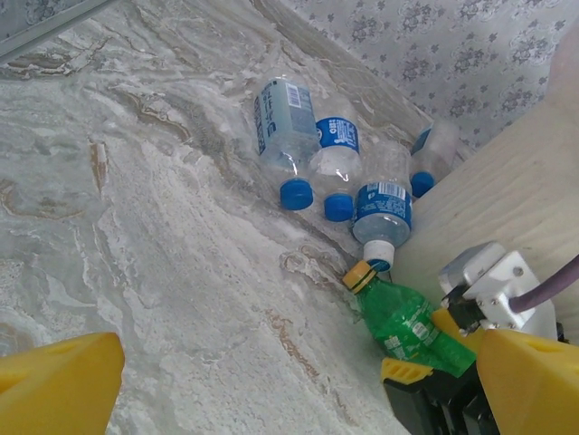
Q: Please indicate whether the blue label at column 335, row 130 is to the right or left of the gripper jaws in the image.
A: Right
Q: is the gripper's straight-ahead path within 0.01 metres of the barcode at column 294, row 101? Return a boolean.
A: False
